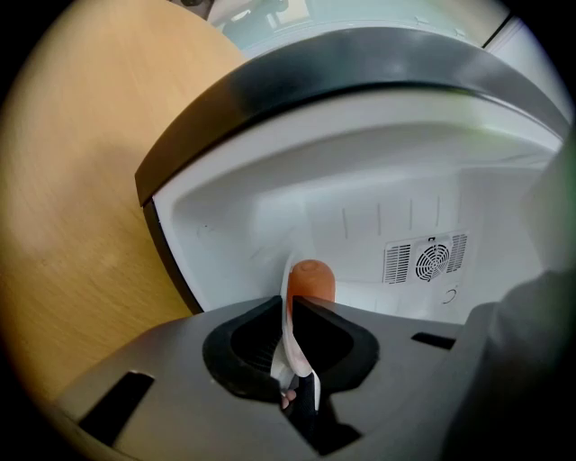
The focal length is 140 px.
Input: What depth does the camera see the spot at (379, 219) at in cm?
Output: Around 21 cm.
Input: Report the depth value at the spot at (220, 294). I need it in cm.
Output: 7 cm.
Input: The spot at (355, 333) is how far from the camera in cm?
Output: Roughly 5 cm from the viewpoint.
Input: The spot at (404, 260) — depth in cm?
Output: Close to 21 cm.
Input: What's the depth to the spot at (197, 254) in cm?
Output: Depth: 6 cm.
